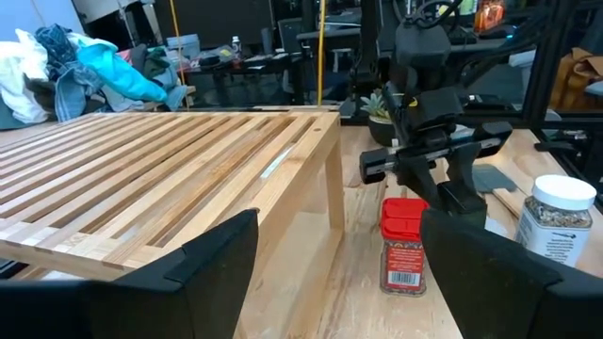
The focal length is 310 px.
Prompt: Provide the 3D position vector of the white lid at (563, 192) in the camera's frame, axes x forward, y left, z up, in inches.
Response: (10.7, -9.2, -0.7)

